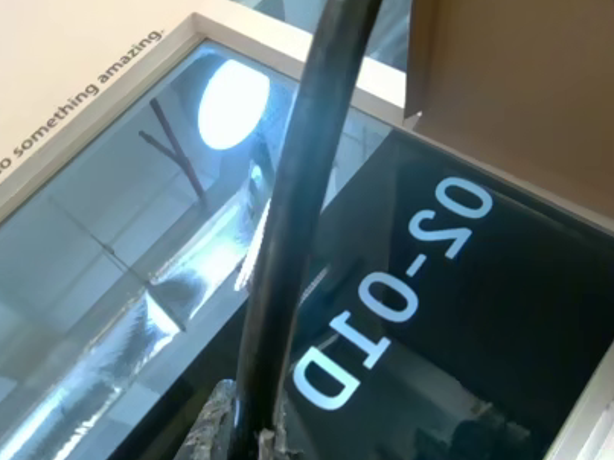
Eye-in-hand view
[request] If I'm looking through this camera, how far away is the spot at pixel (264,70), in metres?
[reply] Around 1.031 m.
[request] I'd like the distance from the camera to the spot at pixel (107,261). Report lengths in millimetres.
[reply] Around 881 mm.
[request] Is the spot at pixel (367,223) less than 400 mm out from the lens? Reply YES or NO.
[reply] NO.
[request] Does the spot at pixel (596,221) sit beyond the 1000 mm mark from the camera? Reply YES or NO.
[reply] NO.
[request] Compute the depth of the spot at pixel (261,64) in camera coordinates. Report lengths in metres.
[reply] Around 1.028 m.
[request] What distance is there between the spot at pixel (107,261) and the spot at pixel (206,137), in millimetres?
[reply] Around 306 mm.
